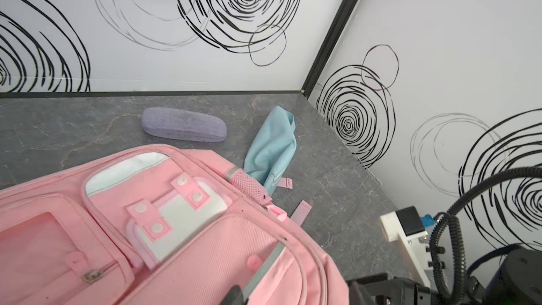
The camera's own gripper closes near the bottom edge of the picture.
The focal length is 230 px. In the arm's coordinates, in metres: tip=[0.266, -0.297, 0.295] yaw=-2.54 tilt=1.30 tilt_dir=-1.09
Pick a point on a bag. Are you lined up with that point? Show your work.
Bag: at (110, 251)
Where the gripper would land if lowered vertically: below the picture
Offset right in the picture: about -0.127 m
Offset up in the picture: about 0.093 m
Picture right, in the arm's axes = (cos(yaw), sin(yaw)) = (cos(-2.54), sin(-2.54)) = (-0.824, -0.566)
Picture up, in the arm's axes = (-sin(yaw), cos(yaw)) = (0.566, -0.824)
Move = offset right * picture right + offset up * picture up = -0.127 * (-0.824, -0.566) + 0.093 * (0.566, -0.824) = (0.157, -0.005) m
New position = tip + move = (0.266, -0.297) + (0.157, -0.005) = (0.423, -0.302) m
Distance to move = sqrt(0.157^2 + (-0.005)^2) = 0.157 m
Lined up (within 0.02 m)? 0.157 >= 0.02, so no
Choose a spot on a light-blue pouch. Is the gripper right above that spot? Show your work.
Light-blue pouch: at (270, 153)
Where the gripper would land if lowered vertically: below the picture
Offset right in the picture: about 0.050 m
Offset up in the picture: about 0.341 m
Picture right, in the arm's axes = (cos(yaw), sin(yaw)) = (cos(-2.54), sin(-2.54)) = (-0.824, -0.566)
Picture up, in the arm's axes = (-sin(yaw), cos(yaw)) = (0.566, -0.824)
Move = offset right * picture right + offset up * picture up = 0.050 * (-0.824, -0.566) + 0.341 * (0.566, -0.824) = (0.152, -0.309) m
New position = tip + move = (0.266, -0.297) + (0.152, -0.309) = (0.418, -0.606) m
Distance to move = sqrt(0.152^2 + (-0.309)^2) = 0.344 m
Lined up (within 0.02 m)? 0.344 >= 0.02, so no
